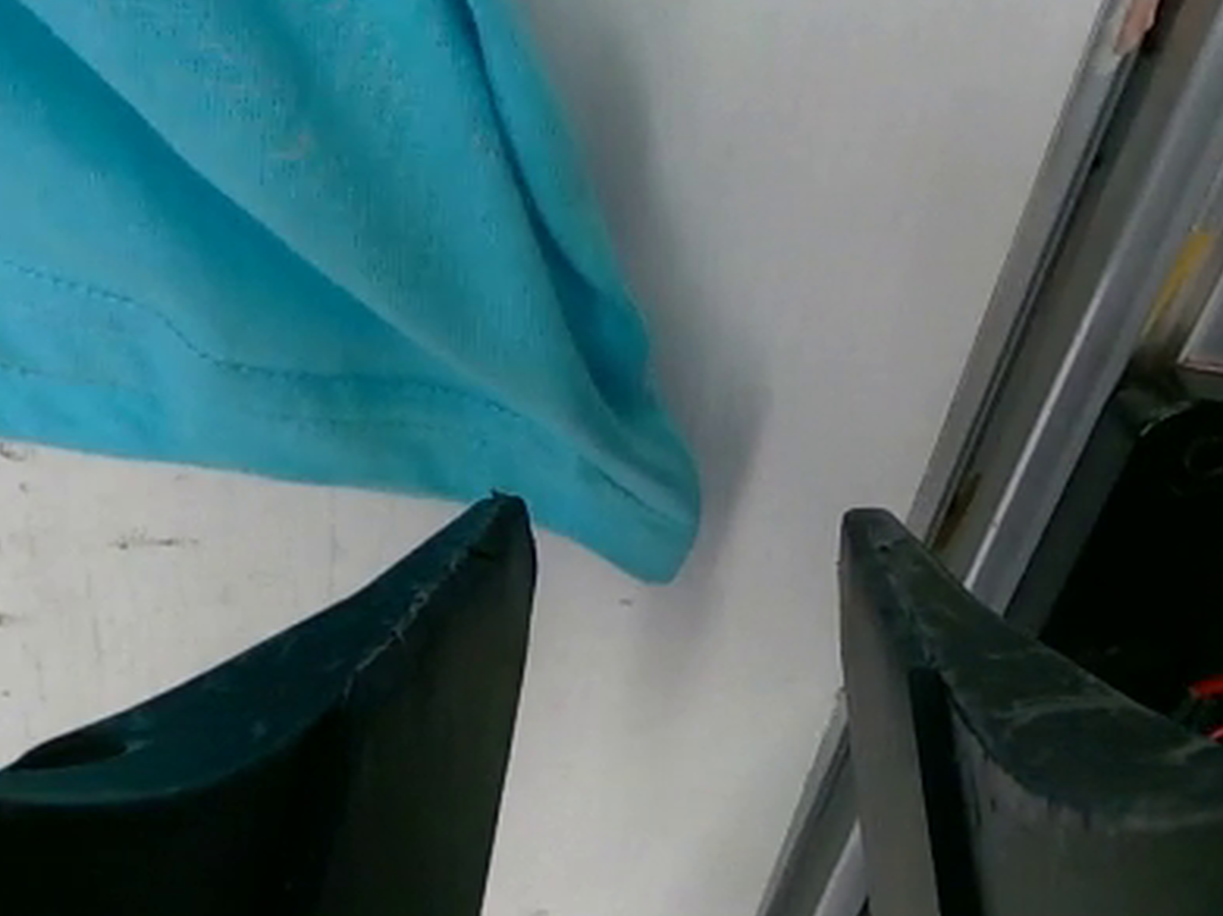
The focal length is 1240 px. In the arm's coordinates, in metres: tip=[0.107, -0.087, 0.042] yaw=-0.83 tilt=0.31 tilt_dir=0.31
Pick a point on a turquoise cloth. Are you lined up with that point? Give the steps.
Turquoise cloth: pixel (161, 149)
Where the gripper would land: (662, 400)
Error right in the picture ≈ -0.057 m
Error up in the picture ≈ 0.041 m
Picture right, in the arm's axes = (cos(yaw), sin(yaw)) = (cos(-0.83), sin(-0.83)) = (0.675, -0.738)
Picture up, in the arm's axes = (-sin(yaw), cos(yaw)) = (0.738, 0.675)
Move = error right × picture right + error up × picture up = -0.057 × (0.675, -0.738) + 0.041 × (0.738, 0.675) = (-0.008, 0.070) m
New position = tip + move = (0.107, -0.087) + (-0.008, 0.070) = (0.099, -0.017) m
Length of the move = √((-0.008)² + 0.070²) = 0.070 m
Lined up (within 0.02 m)? 0.070 ≥ 0.02, so no
